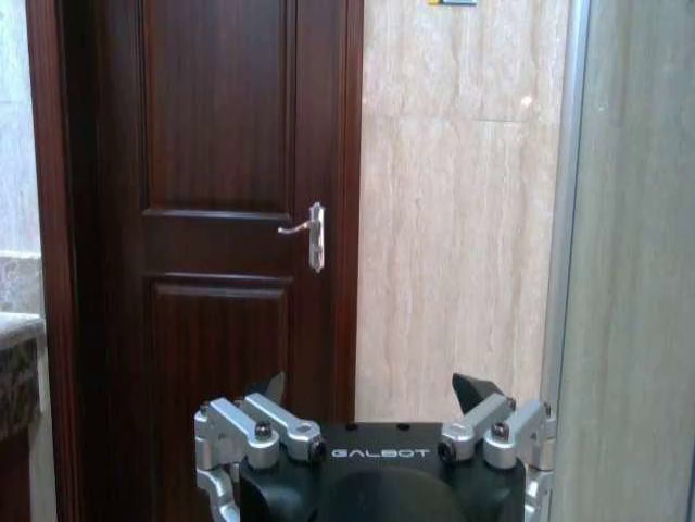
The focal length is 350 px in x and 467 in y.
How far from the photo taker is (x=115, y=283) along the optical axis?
0.977 metres

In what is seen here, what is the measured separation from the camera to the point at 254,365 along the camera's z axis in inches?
38.58

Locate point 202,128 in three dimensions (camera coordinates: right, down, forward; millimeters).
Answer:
(-403, -275, 945)

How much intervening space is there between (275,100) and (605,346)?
2.954ft

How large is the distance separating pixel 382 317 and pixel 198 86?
2.183 ft

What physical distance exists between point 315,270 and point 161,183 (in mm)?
456

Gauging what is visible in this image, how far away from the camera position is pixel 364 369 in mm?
880

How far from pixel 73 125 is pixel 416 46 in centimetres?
85.4

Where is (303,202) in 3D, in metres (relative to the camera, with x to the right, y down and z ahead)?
(-0.131, -0.126, 0.948)

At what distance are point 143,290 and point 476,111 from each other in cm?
94.1

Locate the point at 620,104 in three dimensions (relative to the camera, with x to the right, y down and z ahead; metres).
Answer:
(0.557, -0.250, 0.734)

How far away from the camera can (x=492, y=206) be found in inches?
33.55

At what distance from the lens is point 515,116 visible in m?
0.836

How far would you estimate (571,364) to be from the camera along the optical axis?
78.8 cm

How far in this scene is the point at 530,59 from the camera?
82.6cm

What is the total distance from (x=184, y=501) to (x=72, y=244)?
605mm

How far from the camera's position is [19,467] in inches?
34.13

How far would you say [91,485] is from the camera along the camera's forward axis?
94.9 cm
